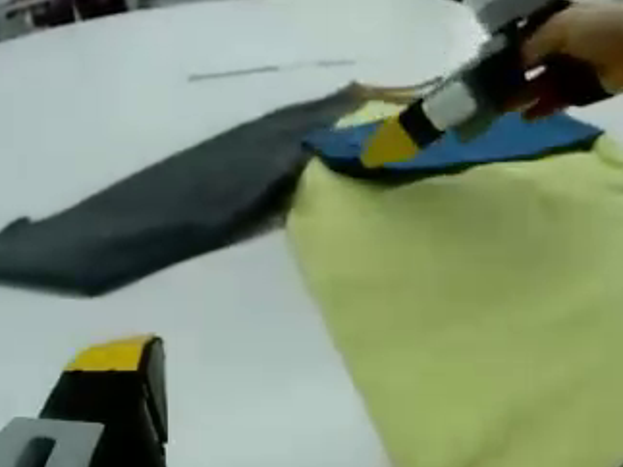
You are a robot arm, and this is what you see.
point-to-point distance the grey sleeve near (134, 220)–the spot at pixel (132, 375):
200 millimeters
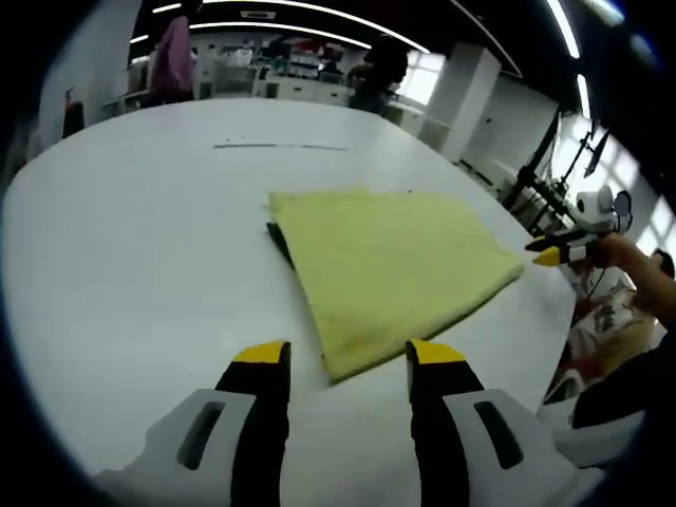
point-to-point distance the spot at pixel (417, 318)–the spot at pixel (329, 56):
5718 millimeters
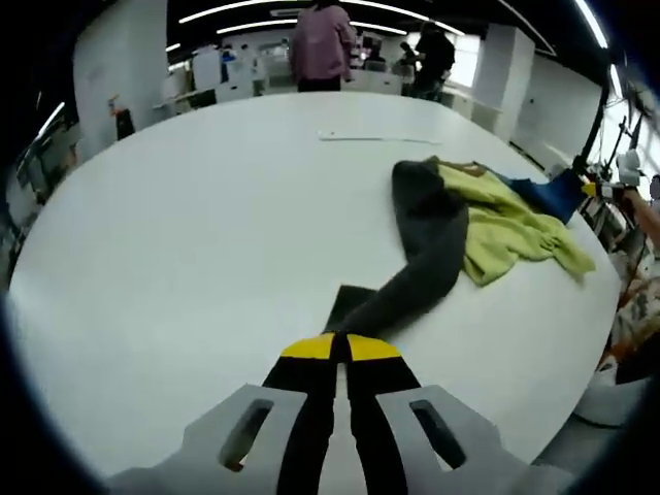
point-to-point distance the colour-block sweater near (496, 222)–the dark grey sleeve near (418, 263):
184 millimeters
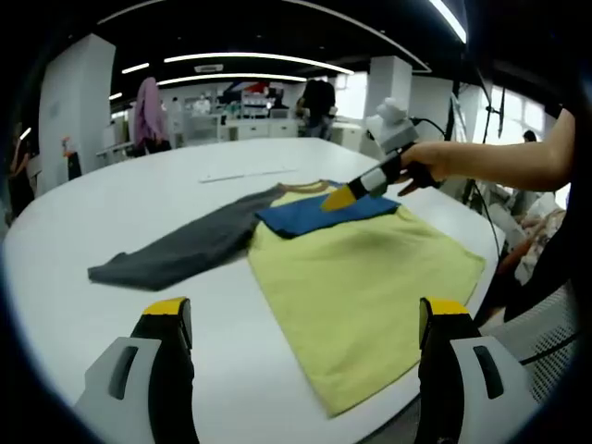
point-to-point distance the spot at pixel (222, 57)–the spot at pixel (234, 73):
884 millimeters
